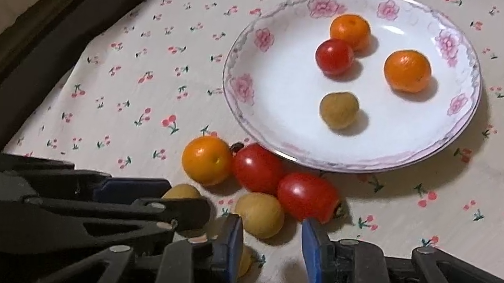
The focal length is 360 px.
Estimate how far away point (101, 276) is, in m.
0.077
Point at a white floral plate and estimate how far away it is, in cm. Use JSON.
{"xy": [274, 84], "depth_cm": 27.3}
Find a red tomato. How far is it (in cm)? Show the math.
Pixel: (304, 194)
Edge pixels: (278, 189), (338, 208)
Span in pixels = sqrt((338 - 278)^2 + (208 - 189)^2) = 63 px
Real span ≈ 3.6 cm
Depth = focal length * real span / span in pixels = 360 * 3.6 / 63 = 20.6 cm
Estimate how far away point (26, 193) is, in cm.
13.0
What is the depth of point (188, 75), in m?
0.311
